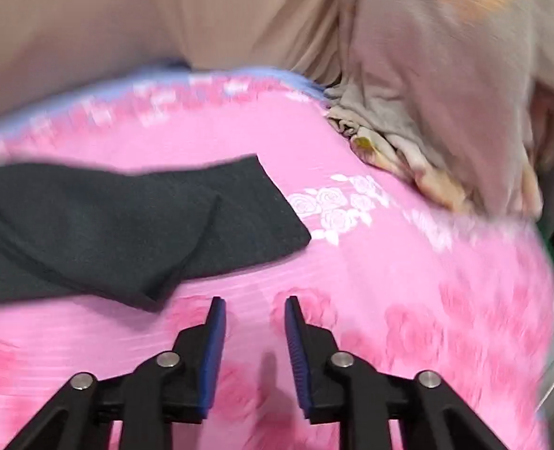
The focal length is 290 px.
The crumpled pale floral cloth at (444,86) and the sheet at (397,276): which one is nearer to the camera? The sheet sits closer.
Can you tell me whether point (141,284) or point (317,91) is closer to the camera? Closer: point (141,284)
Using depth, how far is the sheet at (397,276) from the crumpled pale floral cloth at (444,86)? It comes to 22.4 centimeters.
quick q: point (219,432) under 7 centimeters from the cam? No.
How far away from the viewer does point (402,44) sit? Its depth is about 26.8 centimeters.
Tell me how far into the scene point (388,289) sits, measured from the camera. Point (388,289) sits about 16.8 centimeters away.
